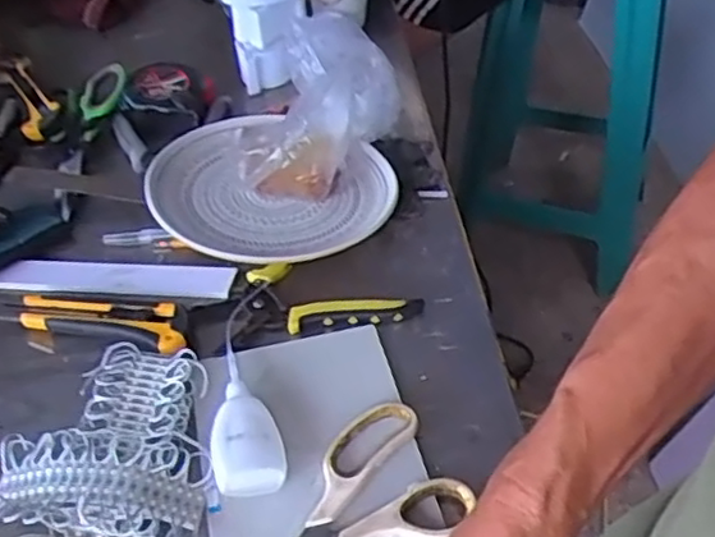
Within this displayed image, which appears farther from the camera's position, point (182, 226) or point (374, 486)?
point (182, 226)

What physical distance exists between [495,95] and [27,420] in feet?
4.35

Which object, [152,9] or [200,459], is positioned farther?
[152,9]

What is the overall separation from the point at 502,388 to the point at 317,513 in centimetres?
16.0

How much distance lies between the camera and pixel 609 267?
165.2cm

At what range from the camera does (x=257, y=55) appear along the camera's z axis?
0.81m

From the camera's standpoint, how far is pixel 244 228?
0.66 metres

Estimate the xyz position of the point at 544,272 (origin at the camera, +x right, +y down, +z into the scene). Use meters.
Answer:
(0.375, 0.009, 1.619)

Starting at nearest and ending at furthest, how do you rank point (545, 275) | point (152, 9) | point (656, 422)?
point (656, 422) < point (152, 9) < point (545, 275)

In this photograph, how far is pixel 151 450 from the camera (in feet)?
1.65

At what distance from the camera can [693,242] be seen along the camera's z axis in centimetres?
36.0

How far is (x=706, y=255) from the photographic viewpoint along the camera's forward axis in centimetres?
35.7

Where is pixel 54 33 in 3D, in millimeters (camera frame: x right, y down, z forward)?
(-371, -287, 985)

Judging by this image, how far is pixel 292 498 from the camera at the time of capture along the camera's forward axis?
506 millimetres

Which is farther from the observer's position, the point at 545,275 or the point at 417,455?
the point at 545,275

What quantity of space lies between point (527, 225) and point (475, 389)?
108.9 centimetres

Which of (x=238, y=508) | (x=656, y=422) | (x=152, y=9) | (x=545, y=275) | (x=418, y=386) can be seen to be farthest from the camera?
(x=545, y=275)

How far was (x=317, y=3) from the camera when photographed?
0.92 meters

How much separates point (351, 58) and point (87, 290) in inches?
12.14

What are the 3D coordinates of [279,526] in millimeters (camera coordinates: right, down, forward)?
(-48, 158, 494)

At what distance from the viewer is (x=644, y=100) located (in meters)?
1.52

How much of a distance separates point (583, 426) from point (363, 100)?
0.46 meters

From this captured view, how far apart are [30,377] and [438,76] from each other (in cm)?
92.7
